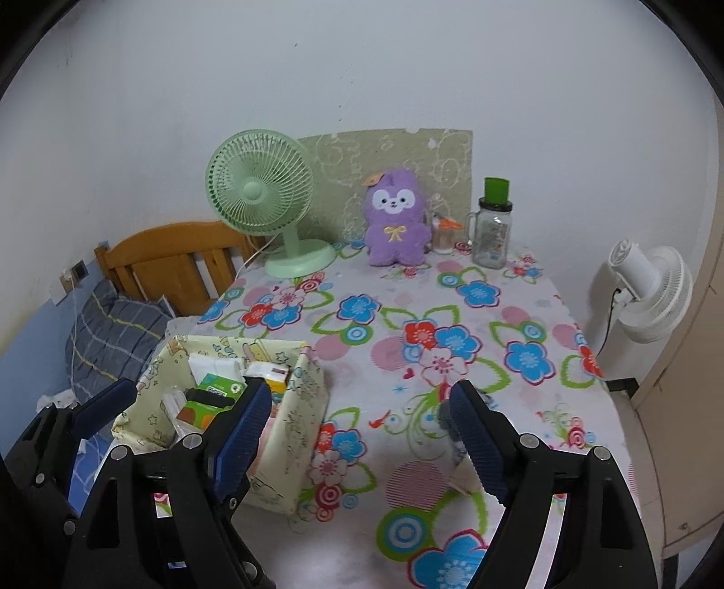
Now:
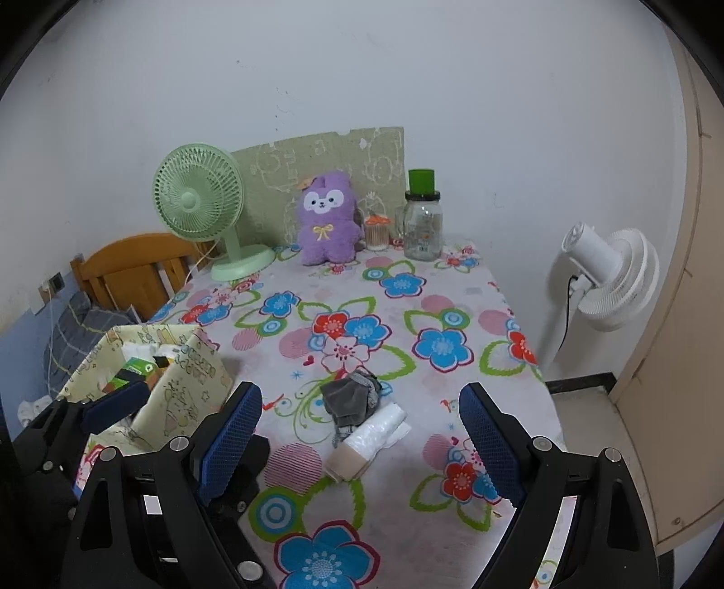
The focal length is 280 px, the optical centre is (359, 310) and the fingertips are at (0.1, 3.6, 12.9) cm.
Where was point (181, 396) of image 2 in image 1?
[297, 426]
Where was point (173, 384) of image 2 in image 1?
[292, 416]
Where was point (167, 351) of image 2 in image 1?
[263, 371]
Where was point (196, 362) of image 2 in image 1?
[307, 385]
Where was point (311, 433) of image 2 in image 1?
[428, 449]
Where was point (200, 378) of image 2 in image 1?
[310, 401]
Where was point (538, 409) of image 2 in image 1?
[607, 419]
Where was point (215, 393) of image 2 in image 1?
[319, 414]
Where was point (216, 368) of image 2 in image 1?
[320, 386]
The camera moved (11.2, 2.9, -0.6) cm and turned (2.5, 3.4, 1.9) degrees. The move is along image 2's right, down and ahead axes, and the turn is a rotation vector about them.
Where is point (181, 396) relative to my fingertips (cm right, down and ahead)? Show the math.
Same point in image 1: (297, 426)
Lens distortion: too large to triangulate
Depth by eye ~ 22.5 cm
Right of the camera ~ -17.6 cm
Down from the camera ~ 8.4 cm
Offset = (right, down, depth) - fingertips = (-17.6, 8.4, 22.5) - (0.1, 3.6, 12.9) = (-17.7, 4.8, 9.6) cm
Between the fingers? no
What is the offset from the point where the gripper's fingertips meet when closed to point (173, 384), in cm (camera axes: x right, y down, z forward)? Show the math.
Same point in image 1: (292, 416)
Lens distortion: too large to triangulate
Depth by eye ~ 21.7 cm
Right of the camera ~ -17.8 cm
Down from the camera ~ 7.1 cm
Offset = (right, down, depth) - fingertips = (-17.8, 7.1, 21.7) - (0.1, 3.6, 12.9) = (-17.9, 3.5, 8.8) cm
Between the fingers? no
